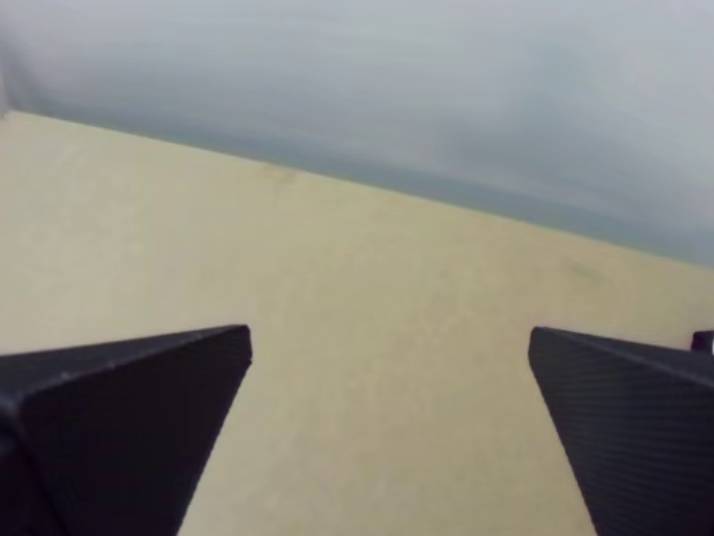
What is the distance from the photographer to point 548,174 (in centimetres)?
49.5

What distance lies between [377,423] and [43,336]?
31.0 cm

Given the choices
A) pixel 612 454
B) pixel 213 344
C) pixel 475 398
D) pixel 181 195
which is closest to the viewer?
pixel 612 454

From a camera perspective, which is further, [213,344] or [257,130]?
[257,130]

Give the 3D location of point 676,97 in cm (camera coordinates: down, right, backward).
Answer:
(-16.2, 31.6, -35.6)

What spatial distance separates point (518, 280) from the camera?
36.8 cm

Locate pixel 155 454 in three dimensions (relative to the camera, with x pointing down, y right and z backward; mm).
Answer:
(33, -35, -71)

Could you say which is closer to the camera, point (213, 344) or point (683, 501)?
point (683, 501)

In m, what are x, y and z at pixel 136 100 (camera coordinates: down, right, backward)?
(-0.266, -0.371, -0.671)

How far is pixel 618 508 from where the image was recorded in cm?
6.6

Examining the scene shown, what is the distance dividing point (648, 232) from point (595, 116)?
18.1 cm

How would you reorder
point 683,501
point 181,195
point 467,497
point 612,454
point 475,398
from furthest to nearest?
point 181,195 → point 475,398 → point 467,497 → point 612,454 → point 683,501

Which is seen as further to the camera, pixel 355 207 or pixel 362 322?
pixel 355 207

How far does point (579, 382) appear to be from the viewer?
0.084 metres

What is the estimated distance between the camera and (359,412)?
313 mm

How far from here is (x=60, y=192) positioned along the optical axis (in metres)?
0.473

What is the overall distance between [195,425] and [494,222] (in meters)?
0.367

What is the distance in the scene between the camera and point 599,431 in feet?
0.247

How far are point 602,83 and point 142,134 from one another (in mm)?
719

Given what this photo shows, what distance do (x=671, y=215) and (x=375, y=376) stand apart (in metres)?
0.407

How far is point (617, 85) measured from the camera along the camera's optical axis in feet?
1.241

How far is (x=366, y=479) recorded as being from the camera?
284mm

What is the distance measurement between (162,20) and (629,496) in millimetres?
672
